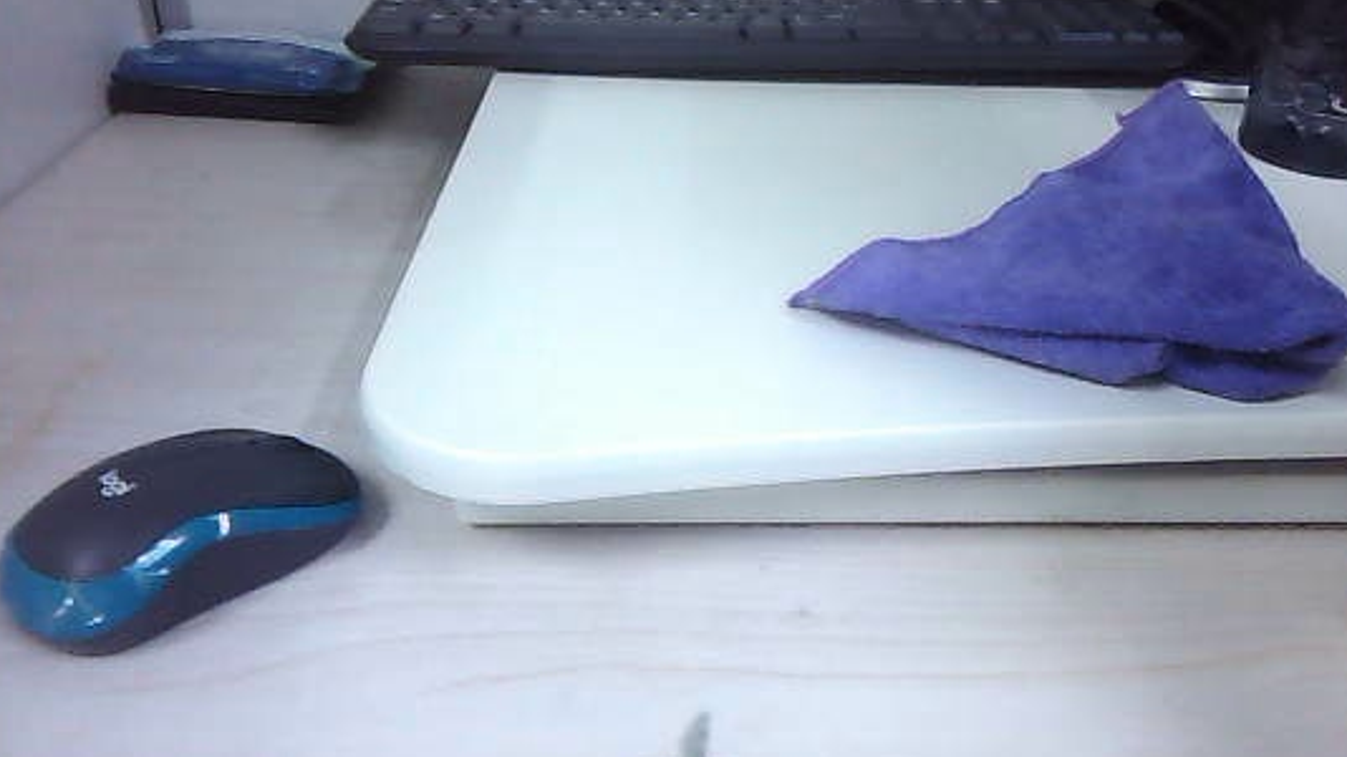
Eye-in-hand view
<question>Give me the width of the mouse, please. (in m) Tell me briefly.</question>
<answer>Around 0.050 m, I'd say.</answer>
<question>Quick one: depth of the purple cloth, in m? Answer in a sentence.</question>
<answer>The camera is 0.370 m from the purple cloth.</answer>
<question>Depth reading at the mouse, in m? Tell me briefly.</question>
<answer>About 0.310 m from the camera.</answer>
